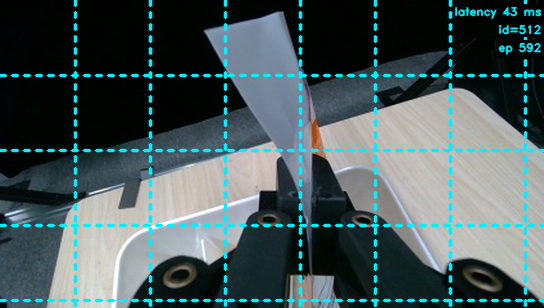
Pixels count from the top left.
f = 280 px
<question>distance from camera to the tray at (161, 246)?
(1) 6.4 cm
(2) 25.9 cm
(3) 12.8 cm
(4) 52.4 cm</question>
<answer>2</answer>
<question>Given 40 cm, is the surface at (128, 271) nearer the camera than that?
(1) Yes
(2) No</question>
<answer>1</answer>
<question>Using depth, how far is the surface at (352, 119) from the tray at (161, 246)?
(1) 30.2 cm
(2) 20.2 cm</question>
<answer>1</answer>
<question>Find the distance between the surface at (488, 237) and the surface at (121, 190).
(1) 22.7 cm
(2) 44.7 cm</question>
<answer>2</answer>
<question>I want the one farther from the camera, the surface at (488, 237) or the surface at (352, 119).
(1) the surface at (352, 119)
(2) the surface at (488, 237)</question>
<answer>1</answer>
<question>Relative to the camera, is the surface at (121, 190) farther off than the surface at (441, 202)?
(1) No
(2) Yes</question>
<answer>2</answer>
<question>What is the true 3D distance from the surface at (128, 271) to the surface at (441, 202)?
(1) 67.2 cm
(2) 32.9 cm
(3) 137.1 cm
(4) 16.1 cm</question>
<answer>2</answer>
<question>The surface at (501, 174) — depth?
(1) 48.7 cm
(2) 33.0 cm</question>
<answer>2</answer>
